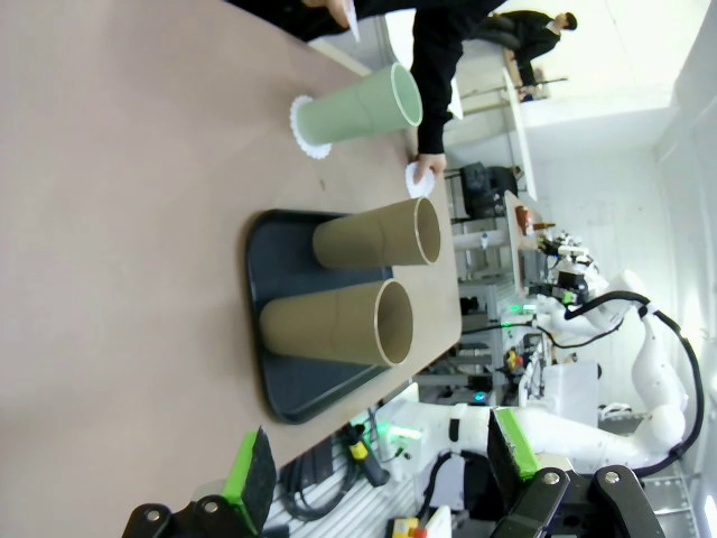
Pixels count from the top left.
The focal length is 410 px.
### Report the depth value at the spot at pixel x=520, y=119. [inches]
I'd estimate 119.5 in.

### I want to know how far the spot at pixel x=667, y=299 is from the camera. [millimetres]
The camera is 3692 mm from the spot at pixel x=667, y=299.

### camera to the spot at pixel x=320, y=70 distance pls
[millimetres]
606 mm or so.

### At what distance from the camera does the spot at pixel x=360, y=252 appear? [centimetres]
The depth is 51.1 cm.

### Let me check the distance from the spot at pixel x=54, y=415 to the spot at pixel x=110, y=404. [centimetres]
Best guess: 5.5 cm.

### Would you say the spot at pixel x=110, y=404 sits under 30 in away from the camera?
yes

